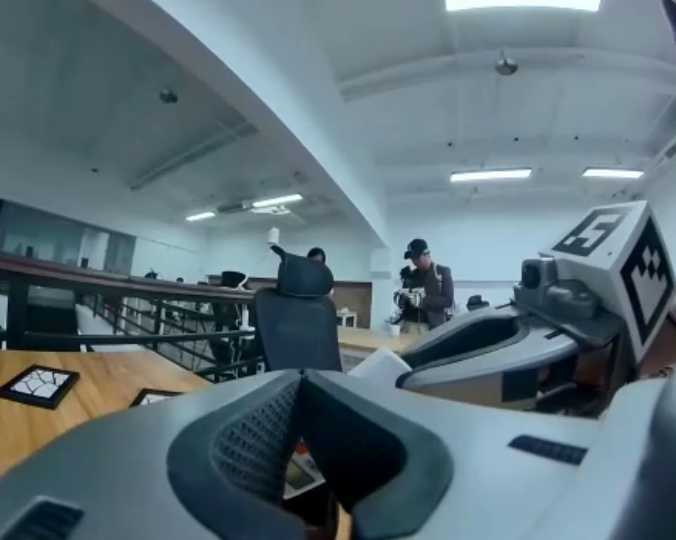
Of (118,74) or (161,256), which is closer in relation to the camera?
(118,74)

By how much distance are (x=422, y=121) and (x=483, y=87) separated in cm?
98.3

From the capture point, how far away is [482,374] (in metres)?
0.111

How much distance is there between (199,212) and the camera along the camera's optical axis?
16.984ft

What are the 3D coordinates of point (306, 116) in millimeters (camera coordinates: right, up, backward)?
(-237, 1315, -1751)

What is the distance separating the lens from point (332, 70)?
7.422 feet

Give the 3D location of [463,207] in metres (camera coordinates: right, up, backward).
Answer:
(2.652, 1.270, -4.599)

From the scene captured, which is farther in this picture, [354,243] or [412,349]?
[354,243]

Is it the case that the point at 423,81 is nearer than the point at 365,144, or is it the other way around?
the point at 423,81

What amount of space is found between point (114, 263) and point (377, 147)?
6618mm

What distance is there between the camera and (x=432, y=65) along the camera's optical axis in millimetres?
2105

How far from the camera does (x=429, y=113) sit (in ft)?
9.415

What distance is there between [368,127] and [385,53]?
1170 mm

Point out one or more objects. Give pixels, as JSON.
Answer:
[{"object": "brown wall", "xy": [315, 534]}]

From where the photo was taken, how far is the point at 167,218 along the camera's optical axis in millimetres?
5137

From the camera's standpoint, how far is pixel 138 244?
455.2 centimetres

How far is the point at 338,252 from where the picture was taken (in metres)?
5.309

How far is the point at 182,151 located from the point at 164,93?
215.2 cm
